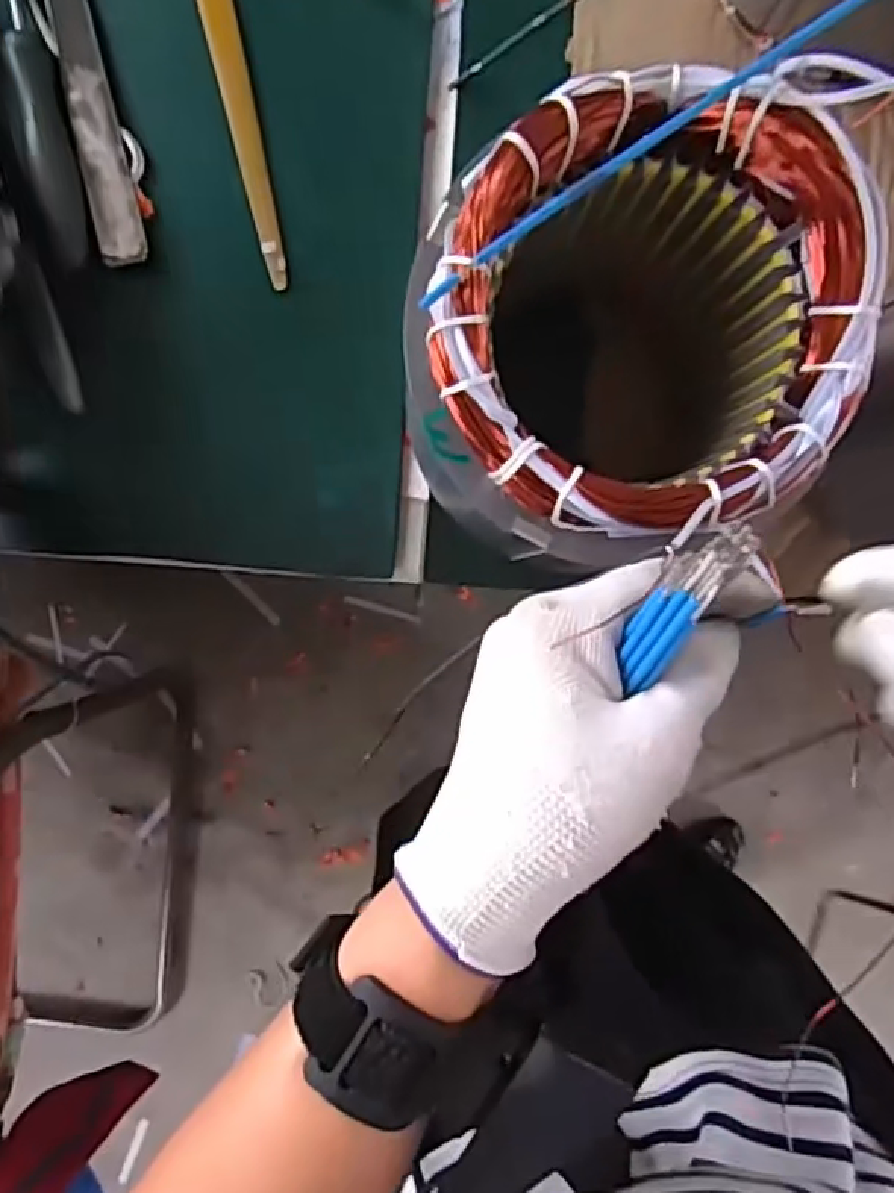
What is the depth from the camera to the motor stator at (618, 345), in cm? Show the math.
Edge pixels: (640, 69), (640, 559)
Physical size across the line of sight: about 19.4 cm
Size in the image = 559 - 69 = 490 px
Focal length: about 870 px
Depth = focal length * physical size / size in the image = 870 * 19.4 / 490 = 34.4 cm
